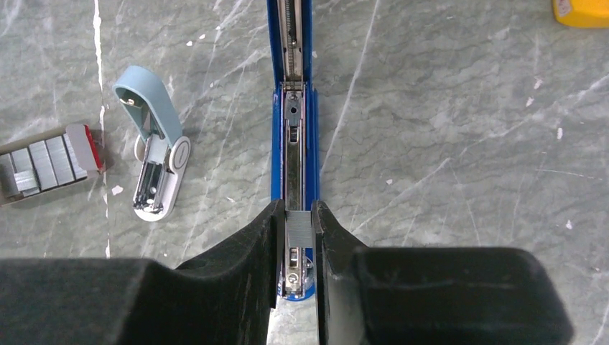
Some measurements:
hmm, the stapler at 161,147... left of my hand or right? left
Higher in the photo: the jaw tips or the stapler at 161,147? the stapler at 161,147
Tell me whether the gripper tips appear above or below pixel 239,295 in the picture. above
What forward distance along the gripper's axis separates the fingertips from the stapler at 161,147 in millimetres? about 66 mm
